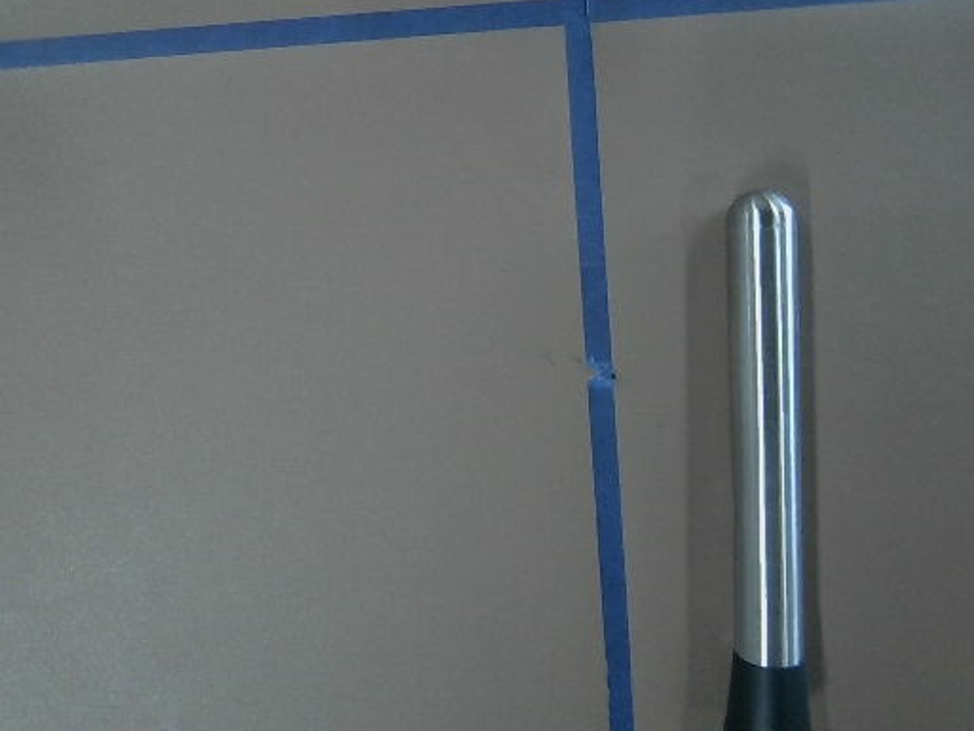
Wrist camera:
[request] Teleop here, how wide is the metal rod so I can set the jaws? Tell me briefly.
[reply] Approximately 1.0 in.
[request] Need the metal rod's length. Tell me briefly.
[reply] I'd guess 6.9 in.
